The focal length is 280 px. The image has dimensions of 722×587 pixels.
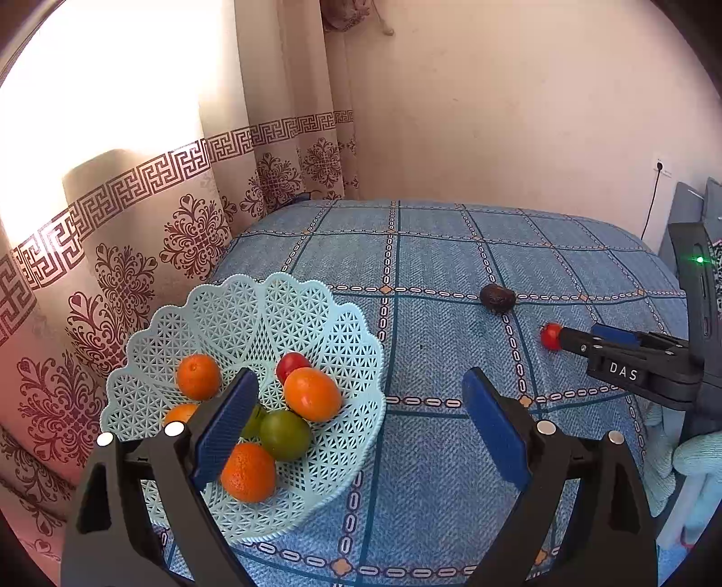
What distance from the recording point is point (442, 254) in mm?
338

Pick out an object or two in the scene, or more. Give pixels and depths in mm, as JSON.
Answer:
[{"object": "basket", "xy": [315, 316], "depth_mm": 224}]

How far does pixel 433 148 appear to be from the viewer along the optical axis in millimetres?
932

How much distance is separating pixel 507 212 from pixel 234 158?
0.504m

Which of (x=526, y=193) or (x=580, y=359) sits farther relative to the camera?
(x=526, y=193)

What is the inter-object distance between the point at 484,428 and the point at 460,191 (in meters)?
1.100

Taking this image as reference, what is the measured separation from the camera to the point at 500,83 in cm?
70.0

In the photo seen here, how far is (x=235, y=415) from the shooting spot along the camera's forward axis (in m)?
0.088

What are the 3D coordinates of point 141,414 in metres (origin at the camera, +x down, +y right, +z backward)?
(0.093, -0.171, -0.154)

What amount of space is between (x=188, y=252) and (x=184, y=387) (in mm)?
243

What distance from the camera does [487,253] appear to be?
33.7cm

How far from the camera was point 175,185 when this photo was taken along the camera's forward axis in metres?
0.291

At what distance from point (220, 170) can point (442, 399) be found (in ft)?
1.539

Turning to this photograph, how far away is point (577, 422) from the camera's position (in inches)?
6.08

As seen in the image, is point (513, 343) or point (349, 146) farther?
point (349, 146)

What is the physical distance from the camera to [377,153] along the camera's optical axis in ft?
3.258

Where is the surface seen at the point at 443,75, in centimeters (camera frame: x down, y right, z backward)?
(-80.6, 31.2, -73.9)

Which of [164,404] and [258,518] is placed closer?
[258,518]
